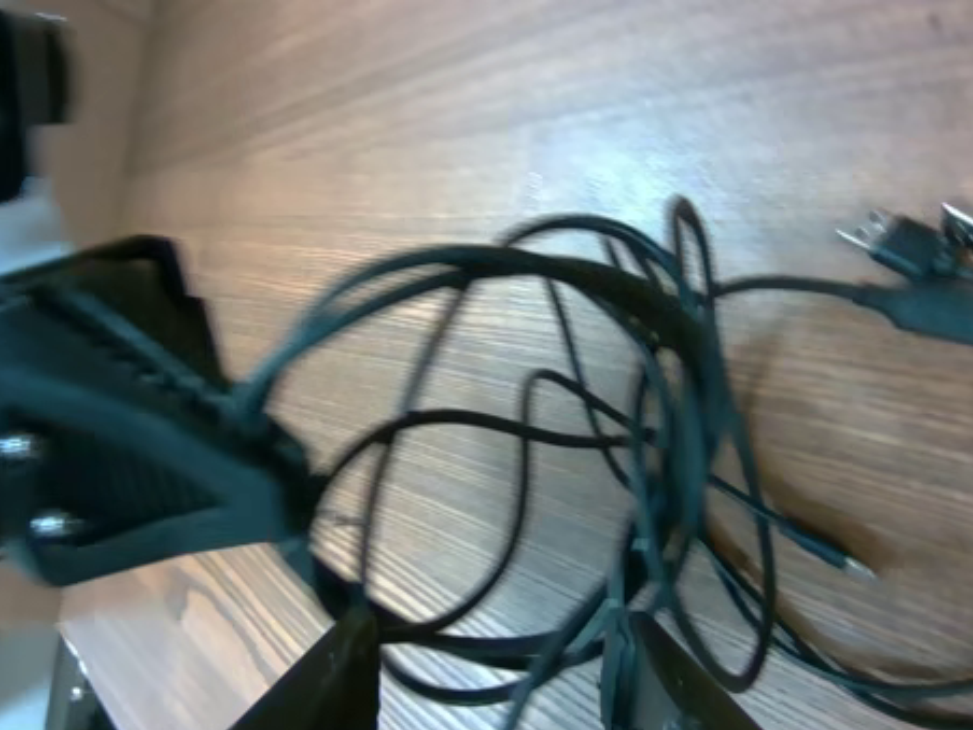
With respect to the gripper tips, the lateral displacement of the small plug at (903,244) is 117mm to the right.
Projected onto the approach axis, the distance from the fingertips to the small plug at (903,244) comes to 132mm.
